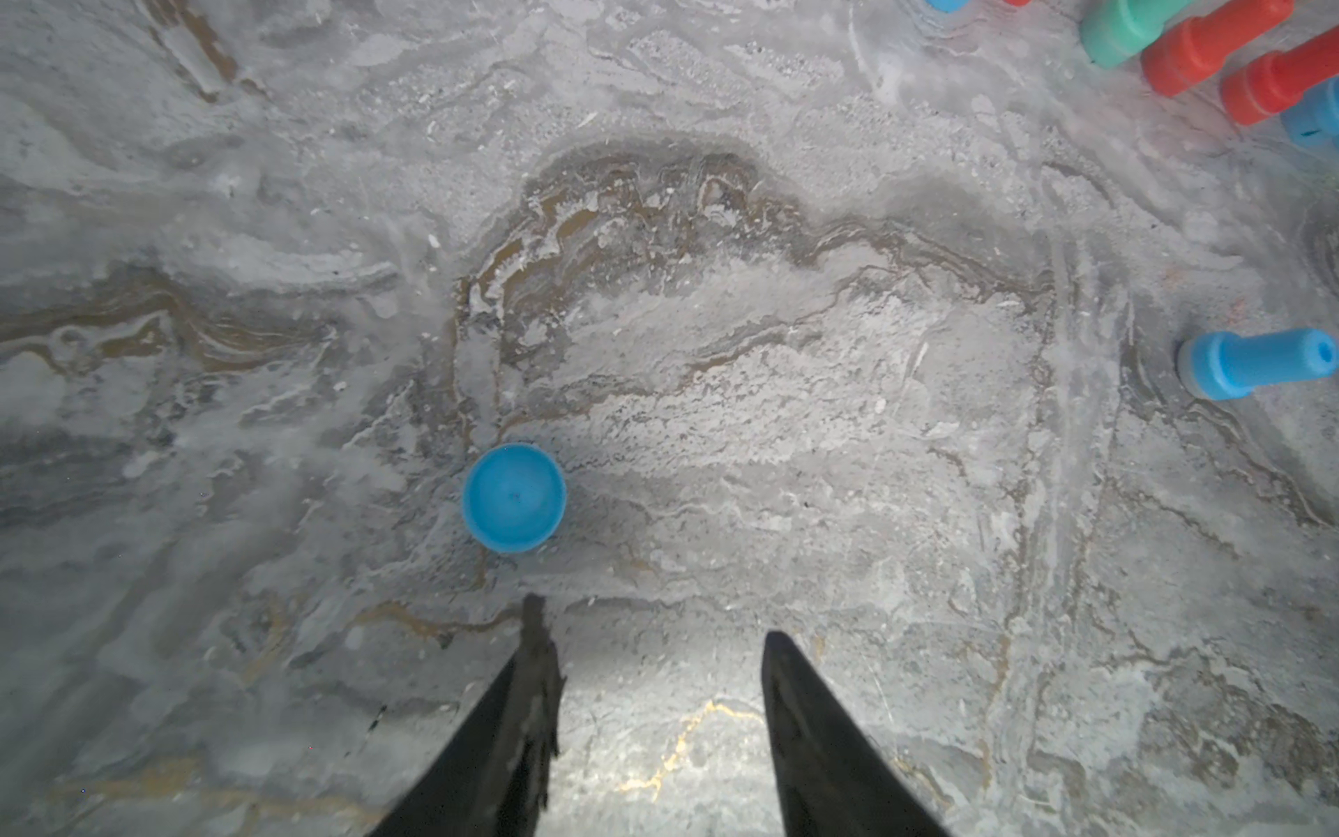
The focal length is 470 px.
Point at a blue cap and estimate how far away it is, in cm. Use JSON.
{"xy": [513, 498], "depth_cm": 12.5}
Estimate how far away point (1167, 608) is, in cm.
18.0
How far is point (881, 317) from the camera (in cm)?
16.7
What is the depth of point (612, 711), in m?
0.129
